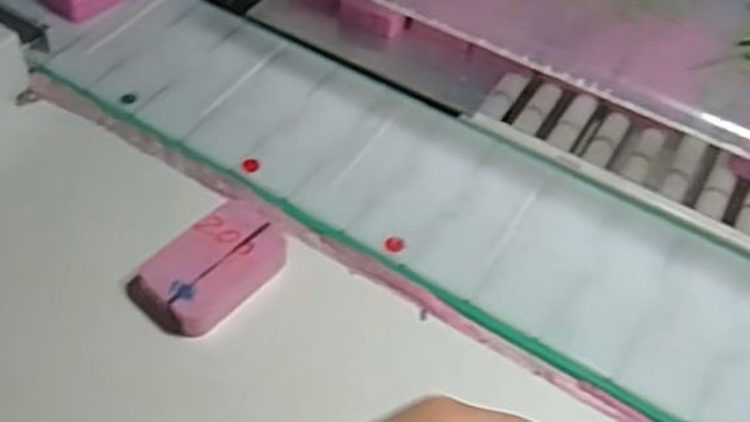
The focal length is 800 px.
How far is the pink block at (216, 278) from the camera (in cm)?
41.5
